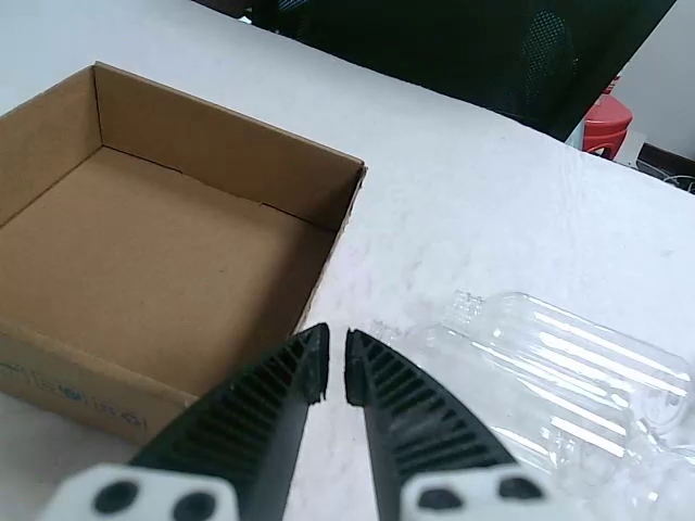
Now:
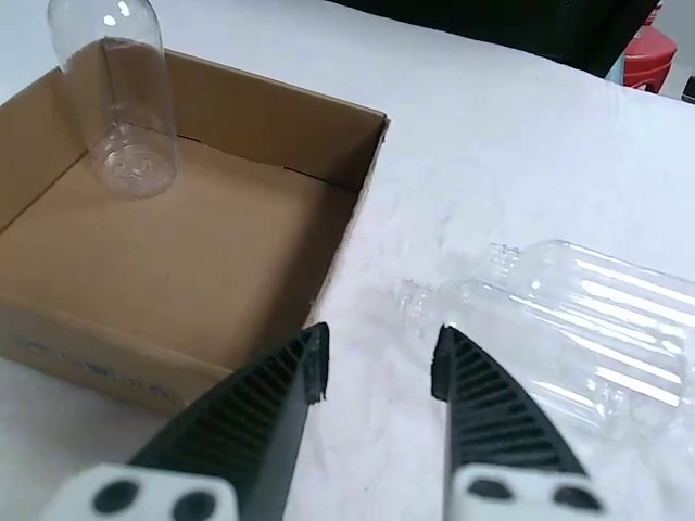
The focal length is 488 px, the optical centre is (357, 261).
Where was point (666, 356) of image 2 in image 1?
[613, 409]
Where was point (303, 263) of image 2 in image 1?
[276, 298]
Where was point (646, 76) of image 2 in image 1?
[604, 140]
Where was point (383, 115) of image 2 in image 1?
[361, 162]
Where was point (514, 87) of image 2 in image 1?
[483, 144]
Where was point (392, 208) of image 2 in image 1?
[365, 250]
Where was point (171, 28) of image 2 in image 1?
[160, 62]
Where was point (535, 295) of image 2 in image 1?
[496, 343]
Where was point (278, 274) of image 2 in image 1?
[250, 307]
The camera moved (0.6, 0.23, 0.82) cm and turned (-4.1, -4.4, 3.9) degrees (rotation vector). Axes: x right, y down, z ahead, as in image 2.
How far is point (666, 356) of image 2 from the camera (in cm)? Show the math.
Match in image 1: (613, 409)
Lens distortion: small
Without the rotation = (613, 409) rotated by (4.1, 4.4, -3.9) degrees = (666, 358)
Shift in y = 358 − 356 = 2 px, too small to triangulate
Estimated depth ≈ 25.4 cm
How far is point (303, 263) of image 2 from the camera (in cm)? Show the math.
Match in image 1: (276, 298)
Lens distortion: small
Without the rotation = (276, 298) rotated by (4.1, 4.4, -3.9) degrees = (316, 267)
Shift in x = 316 − 303 = 13 px
Pixels from centre = 316 − 357 = -41 px
Depth = (focal length × move right − pixels from centre × move ahead) / shift = (488 × 0.6 − (-41) × 0.82) / 13 = (292.8 − (-33.62)) / 13 = 326.42 / 13 = 25.1 cm
